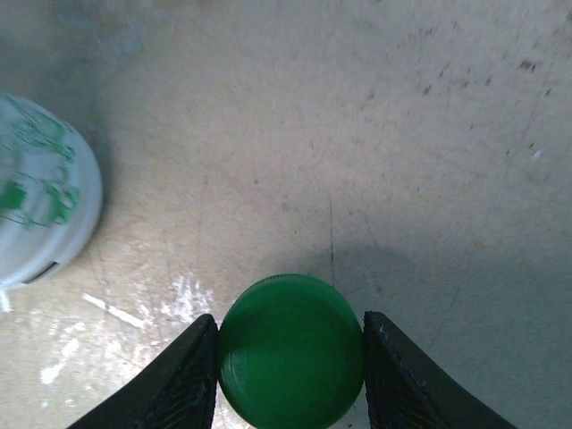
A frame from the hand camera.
what depth is pixel (x=496, y=37) at
(in m)
Answer: ~0.131 m
Length of the straight line joining pixel (x=496, y=37) and the dark green cap at pixel (x=290, y=356)? (in m)
Answer: ~0.136 m
What's the range from the camera to pixel (x=337, y=342)? (in m)
Answer: ~0.088 m
What's the distance from my viewpoint to the dark green cap at pixel (x=290, y=356)? (in m)
Answer: ~0.087 m
How far away from the viewer does pixel (x=21, y=317) sit? (in m)
Answer: ~0.131 m
